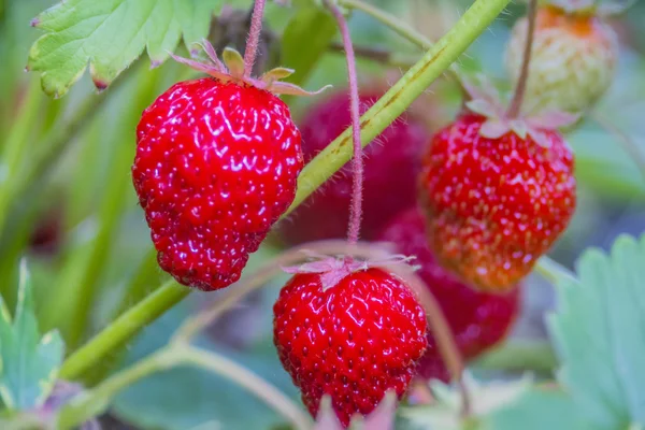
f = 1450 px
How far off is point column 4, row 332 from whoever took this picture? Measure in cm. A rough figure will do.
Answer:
Roughly 24 centimeters from the viewpoint.
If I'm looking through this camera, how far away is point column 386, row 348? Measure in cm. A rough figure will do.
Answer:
Roughly 23 centimeters from the viewpoint.
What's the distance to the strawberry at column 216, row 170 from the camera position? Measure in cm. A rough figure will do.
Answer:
It's about 22 centimeters away.
